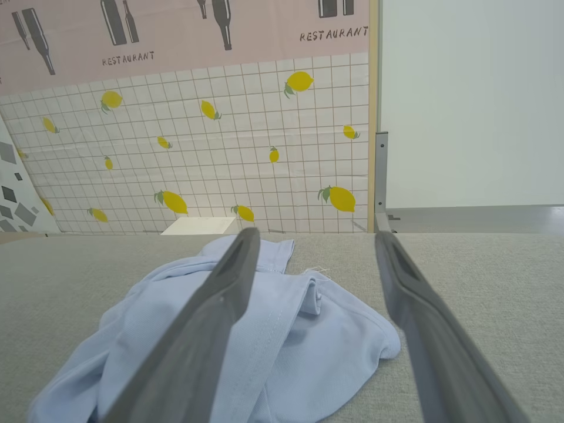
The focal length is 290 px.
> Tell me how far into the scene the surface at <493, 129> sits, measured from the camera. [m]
About 0.881 m
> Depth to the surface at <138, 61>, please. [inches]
About 34.0 in
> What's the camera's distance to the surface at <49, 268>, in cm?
About 44.5 cm
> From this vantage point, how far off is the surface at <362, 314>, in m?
About 0.266 m
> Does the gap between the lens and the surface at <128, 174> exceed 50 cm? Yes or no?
Yes
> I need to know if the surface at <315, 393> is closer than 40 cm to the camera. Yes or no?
Yes
